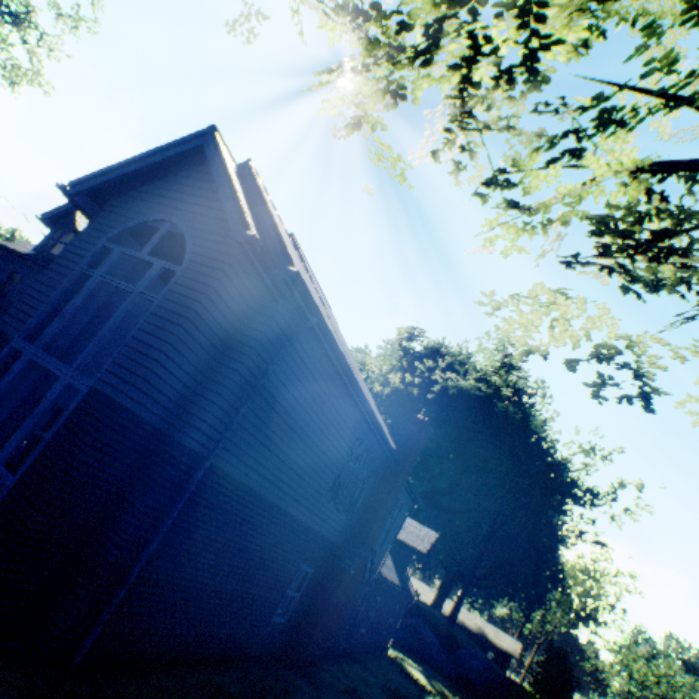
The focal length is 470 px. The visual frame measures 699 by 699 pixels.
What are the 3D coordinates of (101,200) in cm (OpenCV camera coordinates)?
(-539, -323, 993)

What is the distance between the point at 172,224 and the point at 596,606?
93.1 metres

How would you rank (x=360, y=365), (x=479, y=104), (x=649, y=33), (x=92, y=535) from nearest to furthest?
(x=649, y=33), (x=479, y=104), (x=92, y=535), (x=360, y=365)

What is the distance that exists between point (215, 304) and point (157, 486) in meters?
3.09

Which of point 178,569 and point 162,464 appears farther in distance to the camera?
point 178,569

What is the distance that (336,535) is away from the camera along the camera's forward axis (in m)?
14.7

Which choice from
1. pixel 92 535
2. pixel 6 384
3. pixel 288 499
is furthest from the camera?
pixel 288 499

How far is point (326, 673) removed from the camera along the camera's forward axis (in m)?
15.2

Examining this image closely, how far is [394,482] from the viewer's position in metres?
16.2

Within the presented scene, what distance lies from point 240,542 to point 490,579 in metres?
68.2

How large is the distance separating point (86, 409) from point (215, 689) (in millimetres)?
6008

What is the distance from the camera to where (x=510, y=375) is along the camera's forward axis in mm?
52522

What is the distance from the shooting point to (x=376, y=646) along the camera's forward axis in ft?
81.3

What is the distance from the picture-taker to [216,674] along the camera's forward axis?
976cm

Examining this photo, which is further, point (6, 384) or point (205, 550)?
point (205, 550)

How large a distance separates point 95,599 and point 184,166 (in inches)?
317

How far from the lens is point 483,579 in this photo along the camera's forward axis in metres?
64.6

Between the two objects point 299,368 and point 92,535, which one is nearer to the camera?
point 92,535

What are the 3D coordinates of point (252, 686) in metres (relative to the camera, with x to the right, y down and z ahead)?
(-2.01, 6.89, 9.61)

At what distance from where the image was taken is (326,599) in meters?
14.4

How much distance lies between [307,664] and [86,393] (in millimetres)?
11740

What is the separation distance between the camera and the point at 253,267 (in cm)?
787

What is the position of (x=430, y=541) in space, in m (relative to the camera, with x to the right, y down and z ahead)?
(4.36, 10.54, 26.47)
